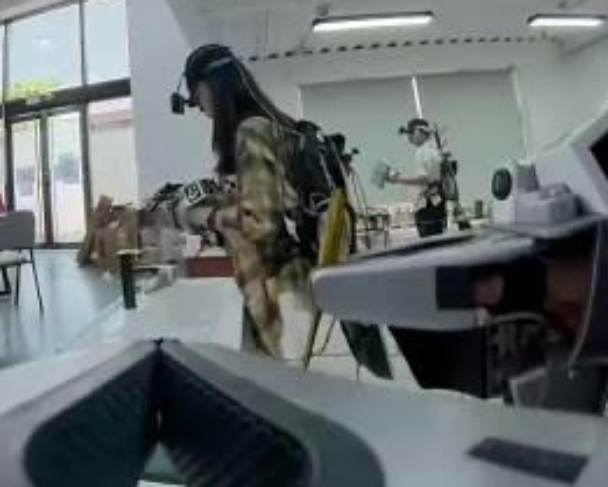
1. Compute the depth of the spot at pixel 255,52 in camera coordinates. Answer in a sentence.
Relative to the camera, the spot at pixel 255,52 sits at a depth of 401.9 centimeters.
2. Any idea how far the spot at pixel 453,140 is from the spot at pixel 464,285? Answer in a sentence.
distance from the spot at pixel 453,140 to the spot at pixel 464,285 is roughly 510.1 centimeters
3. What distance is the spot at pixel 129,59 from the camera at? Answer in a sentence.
Seen from the camera, the spot at pixel 129,59 lies at a depth of 389.8 centimeters.
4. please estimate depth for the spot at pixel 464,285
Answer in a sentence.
Along the camera's viewing axis, the spot at pixel 464,285 is 16.0 centimeters out.
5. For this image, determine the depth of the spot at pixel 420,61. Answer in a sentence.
The z-distance from the camera to the spot at pixel 420,61 is 453.0 centimeters.
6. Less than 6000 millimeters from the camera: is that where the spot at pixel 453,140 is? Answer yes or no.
yes
